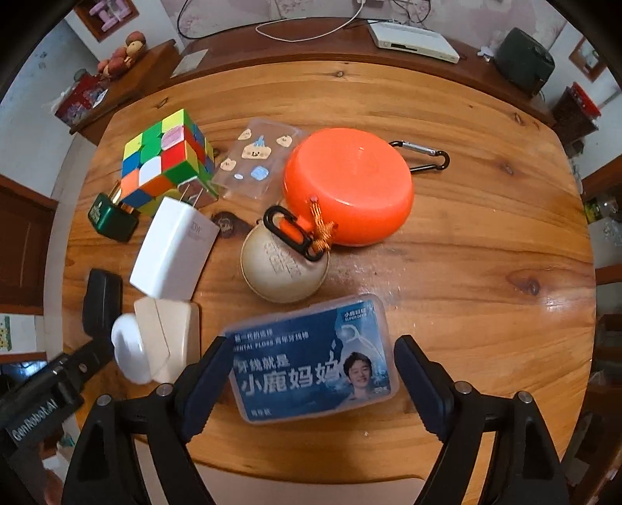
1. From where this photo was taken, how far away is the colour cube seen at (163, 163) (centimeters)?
Approximately 10.8 centimetres.
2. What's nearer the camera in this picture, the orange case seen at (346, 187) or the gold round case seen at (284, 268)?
The orange case.
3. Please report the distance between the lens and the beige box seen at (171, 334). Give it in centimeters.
Approximately 12.5 centimetres.
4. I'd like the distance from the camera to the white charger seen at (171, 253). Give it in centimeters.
Approximately 11.2 centimetres.
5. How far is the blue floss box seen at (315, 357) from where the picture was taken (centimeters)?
Approximately 11.1 centimetres.
